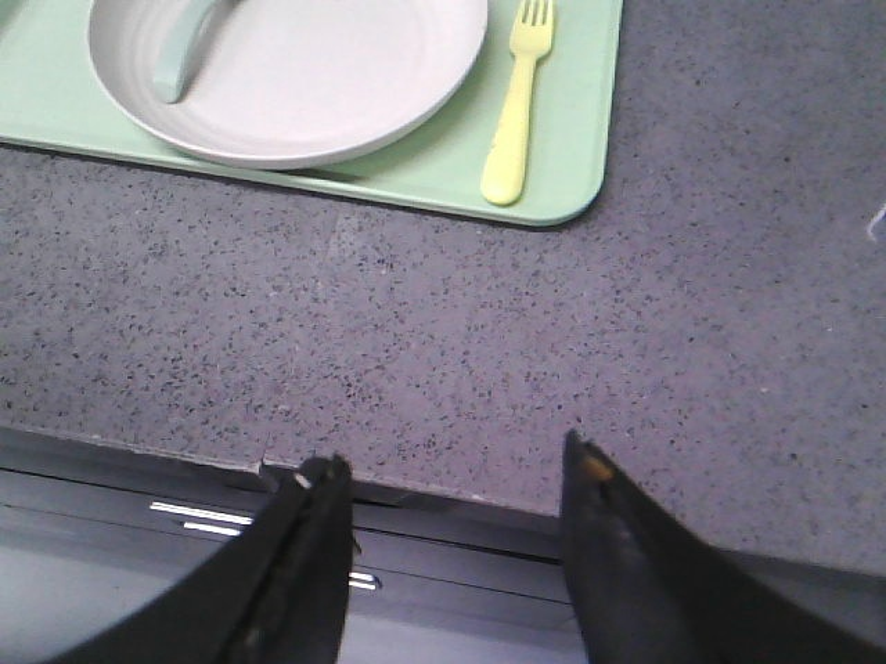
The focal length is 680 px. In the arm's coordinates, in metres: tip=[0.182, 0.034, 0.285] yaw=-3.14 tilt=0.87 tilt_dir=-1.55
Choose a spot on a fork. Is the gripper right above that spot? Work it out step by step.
Fork: pixel (533, 24)
Where the gripper would land: (464, 614)
Offset right in the picture ≈ 0.053 m
Offset up in the picture ≈ 0.337 m
Picture right, in the arm's axes = (cos(yaw), sin(yaw)) = (cos(-3.14), sin(-3.14)) = (-1.000, -0.002)
Picture up, in the arm's axes = (-sin(yaw), cos(yaw)) = (0.002, -1.000)
Move = offset right · picture right + offset up · picture up = 0.053 · (-1.000, -0.002) + 0.337 · (0.002, -1.000) = (-0.052, -0.337) m
Target = tip + move = (0.182, 0.034) + (-0.052, -0.337) = (0.130, -0.303) m
Distance to move = √((-0.052)² + (-0.337)²) = 0.341 m
Lined up (within 0.02 m)? 0.341 ≥ 0.02, so no
